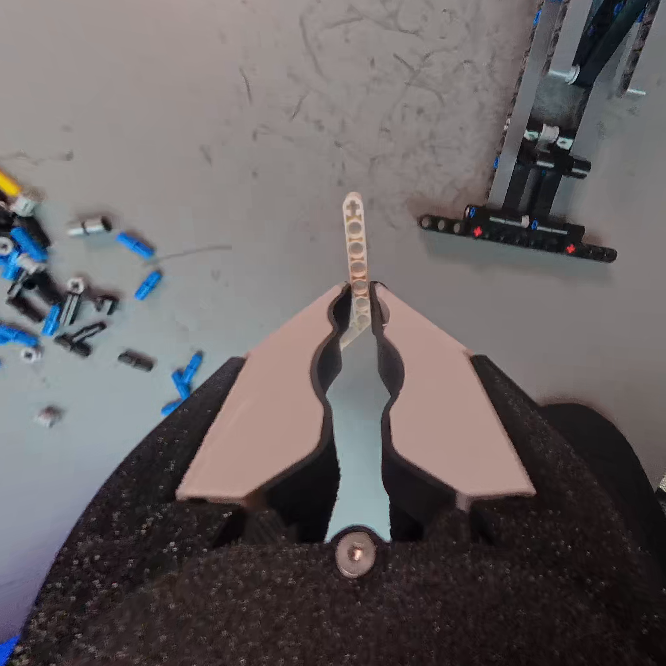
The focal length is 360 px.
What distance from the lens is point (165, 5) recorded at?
0.517 ft

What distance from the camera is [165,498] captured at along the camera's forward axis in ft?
0.219

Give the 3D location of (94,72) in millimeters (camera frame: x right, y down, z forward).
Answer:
(-102, -114, 166)

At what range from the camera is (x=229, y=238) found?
183 mm

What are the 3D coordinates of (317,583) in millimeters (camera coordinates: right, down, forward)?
(-2, 34, 50)

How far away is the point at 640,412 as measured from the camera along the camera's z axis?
0.663 feet

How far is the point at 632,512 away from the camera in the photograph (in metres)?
0.198

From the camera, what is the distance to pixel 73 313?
191 mm

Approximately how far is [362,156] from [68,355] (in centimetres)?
18.2

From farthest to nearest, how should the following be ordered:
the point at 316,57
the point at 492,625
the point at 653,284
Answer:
1. the point at 653,284
2. the point at 316,57
3. the point at 492,625

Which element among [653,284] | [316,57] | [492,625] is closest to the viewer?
[492,625]

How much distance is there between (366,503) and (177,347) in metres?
0.145

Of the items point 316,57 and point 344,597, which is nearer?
point 344,597

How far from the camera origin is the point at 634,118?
6.27 inches

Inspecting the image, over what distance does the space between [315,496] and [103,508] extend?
37mm

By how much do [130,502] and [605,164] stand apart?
0.758ft

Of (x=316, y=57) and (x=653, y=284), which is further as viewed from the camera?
(x=653, y=284)

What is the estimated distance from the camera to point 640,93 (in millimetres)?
126

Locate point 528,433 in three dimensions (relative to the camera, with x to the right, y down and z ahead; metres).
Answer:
(0.042, 0.021, 0.072)

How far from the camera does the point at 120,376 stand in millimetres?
205

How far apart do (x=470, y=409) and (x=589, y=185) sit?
16.5 centimetres

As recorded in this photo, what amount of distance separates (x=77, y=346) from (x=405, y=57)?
0.212 metres

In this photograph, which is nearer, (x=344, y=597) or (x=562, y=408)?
(x=344, y=597)
